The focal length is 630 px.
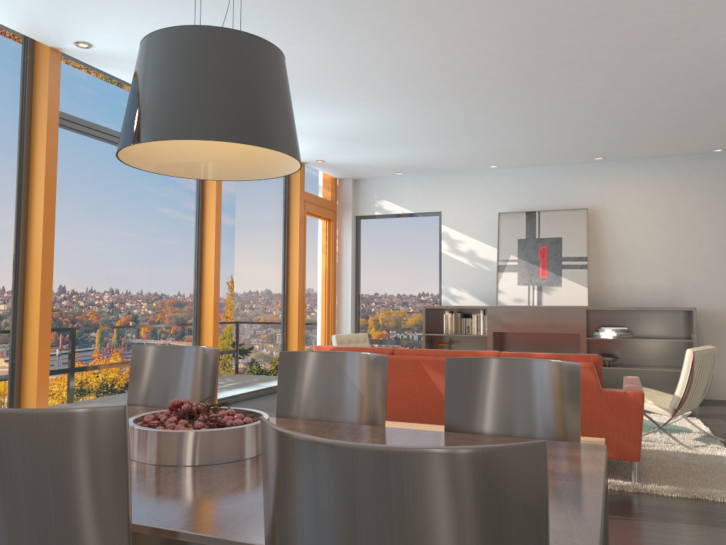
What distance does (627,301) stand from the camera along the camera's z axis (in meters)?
8.40

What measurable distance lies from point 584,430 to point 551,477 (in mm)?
2626

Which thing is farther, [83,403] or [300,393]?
[83,403]

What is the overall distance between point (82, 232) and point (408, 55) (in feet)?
10.3

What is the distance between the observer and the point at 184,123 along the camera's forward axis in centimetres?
171

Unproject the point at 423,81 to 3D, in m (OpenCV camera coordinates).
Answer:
(0.54, -1.65, 5.58)

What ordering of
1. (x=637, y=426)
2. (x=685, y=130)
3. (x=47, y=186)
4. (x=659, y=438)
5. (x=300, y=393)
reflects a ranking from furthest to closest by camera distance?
(x=685, y=130), (x=659, y=438), (x=47, y=186), (x=637, y=426), (x=300, y=393)

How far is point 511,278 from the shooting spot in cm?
869

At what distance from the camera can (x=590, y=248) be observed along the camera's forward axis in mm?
8612

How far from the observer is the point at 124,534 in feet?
3.89

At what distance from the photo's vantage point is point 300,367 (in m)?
2.61

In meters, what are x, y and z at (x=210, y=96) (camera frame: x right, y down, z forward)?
(-0.42, -0.47, 1.74)

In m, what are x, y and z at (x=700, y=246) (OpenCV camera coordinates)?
(4.36, -0.26, 8.11)

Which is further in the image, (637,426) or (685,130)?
(685,130)

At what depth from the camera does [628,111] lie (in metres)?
6.38

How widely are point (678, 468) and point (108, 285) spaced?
483 cm

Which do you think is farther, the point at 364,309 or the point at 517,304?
the point at 364,309

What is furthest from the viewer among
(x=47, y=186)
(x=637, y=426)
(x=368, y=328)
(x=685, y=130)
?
(x=368, y=328)

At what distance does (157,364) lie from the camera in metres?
2.89

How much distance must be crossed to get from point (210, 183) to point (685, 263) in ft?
19.9

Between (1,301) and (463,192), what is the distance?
639cm

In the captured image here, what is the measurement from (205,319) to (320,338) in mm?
2915

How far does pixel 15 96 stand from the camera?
4.82 meters
